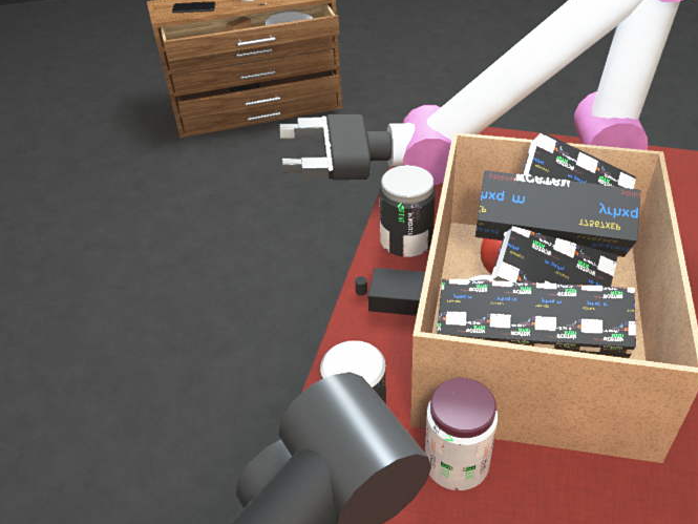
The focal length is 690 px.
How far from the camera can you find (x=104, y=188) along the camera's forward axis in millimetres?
2535

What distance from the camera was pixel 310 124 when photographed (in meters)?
1.176

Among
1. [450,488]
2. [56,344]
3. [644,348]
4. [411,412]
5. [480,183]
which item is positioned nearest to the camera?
[450,488]

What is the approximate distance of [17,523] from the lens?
1.615 metres

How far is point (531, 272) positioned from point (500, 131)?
535 mm

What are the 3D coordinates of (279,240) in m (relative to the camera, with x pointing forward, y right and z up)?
(2.284, -0.225, 0.069)

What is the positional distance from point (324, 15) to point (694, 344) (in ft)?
7.349

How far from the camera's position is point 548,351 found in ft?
2.327

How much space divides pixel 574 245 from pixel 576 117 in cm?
34.0

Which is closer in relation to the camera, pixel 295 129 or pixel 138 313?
pixel 295 129

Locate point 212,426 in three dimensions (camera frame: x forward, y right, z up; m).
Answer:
(1.774, -0.343, -0.416)

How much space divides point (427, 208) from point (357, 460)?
563 mm

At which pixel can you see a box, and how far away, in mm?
(396, 291), 975 mm

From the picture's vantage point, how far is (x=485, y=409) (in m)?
0.721

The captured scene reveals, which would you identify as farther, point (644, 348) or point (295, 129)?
point (295, 129)

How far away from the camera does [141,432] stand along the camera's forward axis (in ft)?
5.821

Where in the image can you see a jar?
(460, 433)

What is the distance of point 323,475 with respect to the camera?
20.34 inches

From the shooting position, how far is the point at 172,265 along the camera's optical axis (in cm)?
222.2
